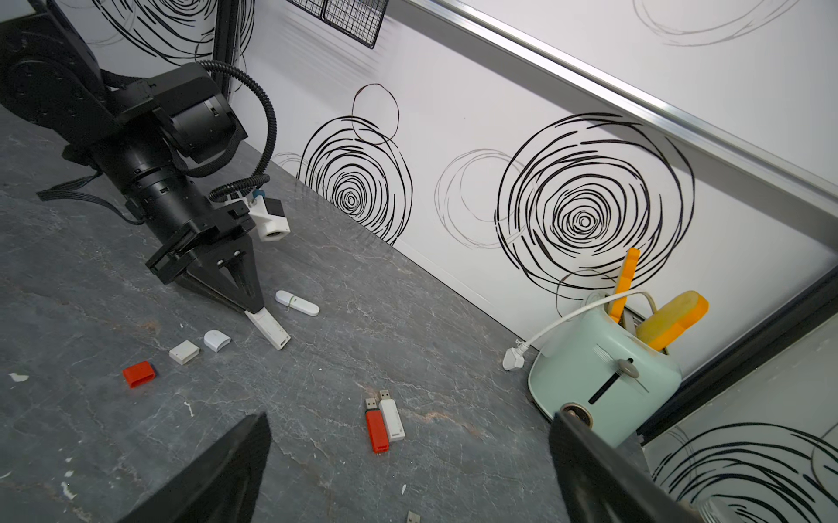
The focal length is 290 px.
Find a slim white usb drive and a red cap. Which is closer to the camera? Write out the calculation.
Slim white usb drive: pixel (268, 327), depth ≈ 33.7 cm
Red cap: pixel (139, 373), depth ≈ 25.3 cm
Comparison: 25.3 < 33.7
Answer: red cap
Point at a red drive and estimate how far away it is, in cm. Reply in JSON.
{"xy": [378, 430], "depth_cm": 30.7}
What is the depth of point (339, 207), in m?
0.74
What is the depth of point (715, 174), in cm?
46.0
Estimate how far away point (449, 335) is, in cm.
50.1
